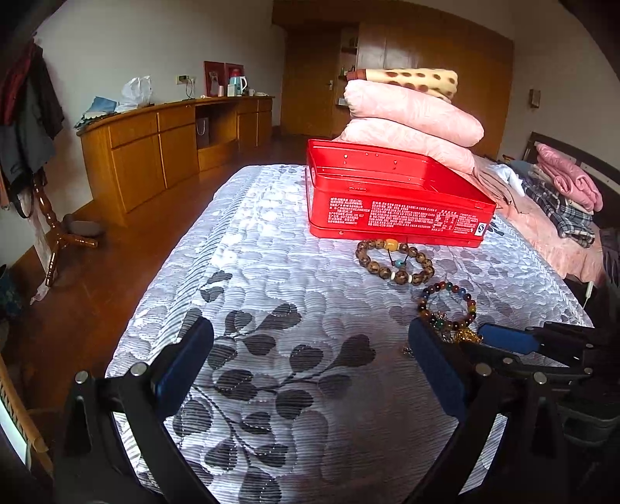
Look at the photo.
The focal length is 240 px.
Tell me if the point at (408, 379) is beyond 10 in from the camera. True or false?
False
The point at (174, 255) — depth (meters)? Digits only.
0.215
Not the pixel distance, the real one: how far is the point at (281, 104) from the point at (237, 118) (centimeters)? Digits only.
206.0
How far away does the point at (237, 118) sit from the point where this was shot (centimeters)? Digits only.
194.2
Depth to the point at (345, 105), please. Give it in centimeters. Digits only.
323.2
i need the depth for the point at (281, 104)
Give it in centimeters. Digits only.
353.0
